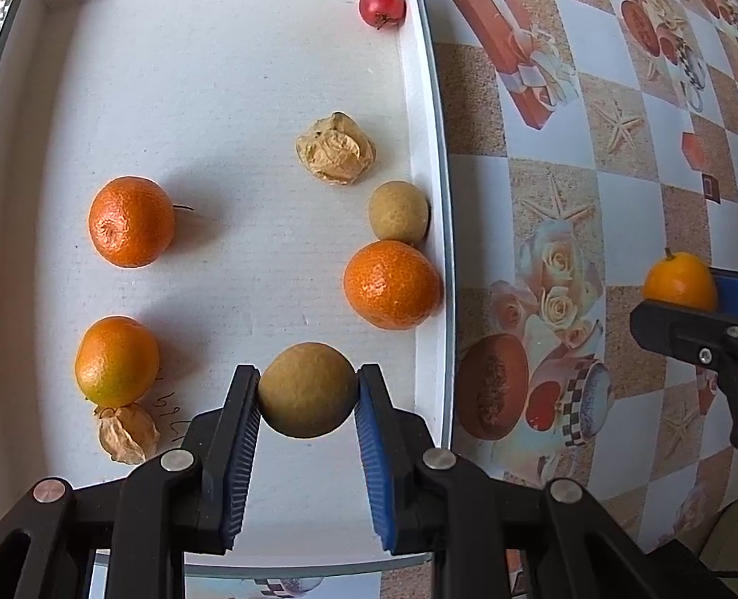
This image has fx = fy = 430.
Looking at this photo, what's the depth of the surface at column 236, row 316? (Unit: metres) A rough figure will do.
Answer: The camera sees the surface at column 236, row 316 at a depth of 0.18 m.
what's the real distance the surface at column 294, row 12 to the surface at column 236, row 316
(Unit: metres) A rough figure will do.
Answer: Between the surface at column 294, row 12 and the surface at column 236, row 316, the distance is 0.16 m.
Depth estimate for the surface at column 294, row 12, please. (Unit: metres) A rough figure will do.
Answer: The depth of the surface at column 294, row 12 is 0.18 m.
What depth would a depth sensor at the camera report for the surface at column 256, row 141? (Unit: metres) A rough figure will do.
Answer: In this image, the depth of the surface at column 256, row 141 is roughly 0.18 m.
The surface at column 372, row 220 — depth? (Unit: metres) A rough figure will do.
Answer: The depth of the surface at column 372, row 220 is 0.18 m.
